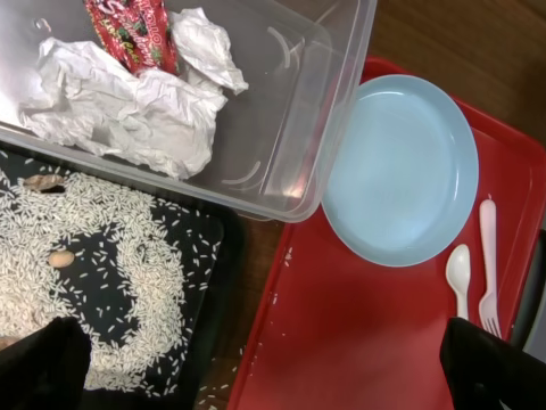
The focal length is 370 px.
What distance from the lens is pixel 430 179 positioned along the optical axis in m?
0.390

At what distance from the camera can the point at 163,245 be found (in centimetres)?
31.1

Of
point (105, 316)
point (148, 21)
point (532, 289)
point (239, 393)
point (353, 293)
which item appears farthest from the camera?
point (532, 289)

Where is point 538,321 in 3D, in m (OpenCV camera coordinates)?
(0.292, 0.128, 0.407)

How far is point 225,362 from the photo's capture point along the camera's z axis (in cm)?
33.2

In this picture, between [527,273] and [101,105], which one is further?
[527,273]

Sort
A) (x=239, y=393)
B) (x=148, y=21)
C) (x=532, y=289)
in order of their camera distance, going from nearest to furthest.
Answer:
(x=148, y=21) < (x=239, y=393) < (x=532, y=289)

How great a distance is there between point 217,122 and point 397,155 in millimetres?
184

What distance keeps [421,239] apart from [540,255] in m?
0.160

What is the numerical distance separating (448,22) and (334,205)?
24.1cm

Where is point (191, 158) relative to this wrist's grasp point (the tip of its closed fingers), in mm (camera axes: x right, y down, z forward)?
(-60, -70, 189)

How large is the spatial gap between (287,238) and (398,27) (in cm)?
24.4

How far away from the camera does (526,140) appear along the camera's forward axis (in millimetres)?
418

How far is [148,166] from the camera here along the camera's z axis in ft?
0.930

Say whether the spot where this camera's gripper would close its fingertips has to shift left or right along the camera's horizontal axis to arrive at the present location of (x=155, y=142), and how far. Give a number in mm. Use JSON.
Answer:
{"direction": "left", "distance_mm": 87}

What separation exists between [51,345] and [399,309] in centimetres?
36.7

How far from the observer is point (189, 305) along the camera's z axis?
32.0cm

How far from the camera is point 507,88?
42.8 cm

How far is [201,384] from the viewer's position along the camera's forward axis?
325 millimetres

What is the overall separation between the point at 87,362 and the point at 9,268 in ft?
0.768

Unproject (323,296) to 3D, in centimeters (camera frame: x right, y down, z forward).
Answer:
(4.9, 8.9, 36.0)

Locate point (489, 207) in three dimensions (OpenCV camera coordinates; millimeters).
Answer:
(240, 3, 411)

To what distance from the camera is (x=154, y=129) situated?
27.9cm

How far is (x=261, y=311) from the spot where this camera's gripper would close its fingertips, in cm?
25.3

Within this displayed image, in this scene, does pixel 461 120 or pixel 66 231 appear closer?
pixel 66 231

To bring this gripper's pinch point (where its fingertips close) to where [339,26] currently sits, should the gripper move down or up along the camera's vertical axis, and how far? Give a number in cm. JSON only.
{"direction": "up", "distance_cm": 16.4}
